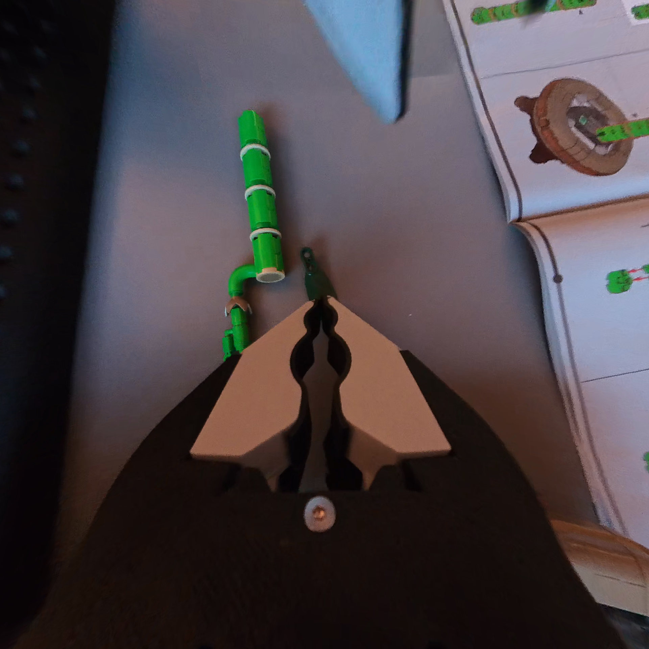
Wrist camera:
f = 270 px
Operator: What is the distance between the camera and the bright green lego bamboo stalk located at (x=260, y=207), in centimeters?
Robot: 15.1 cm
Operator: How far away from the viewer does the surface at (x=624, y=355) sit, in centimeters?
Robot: 14.4 cm
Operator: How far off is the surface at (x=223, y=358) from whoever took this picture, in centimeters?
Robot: 14.8 cm
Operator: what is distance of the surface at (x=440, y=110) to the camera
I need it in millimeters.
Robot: 174 mm
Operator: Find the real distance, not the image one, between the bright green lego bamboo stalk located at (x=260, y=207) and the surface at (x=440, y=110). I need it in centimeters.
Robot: 13.4 cm
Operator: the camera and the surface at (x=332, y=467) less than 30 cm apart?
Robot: Yes
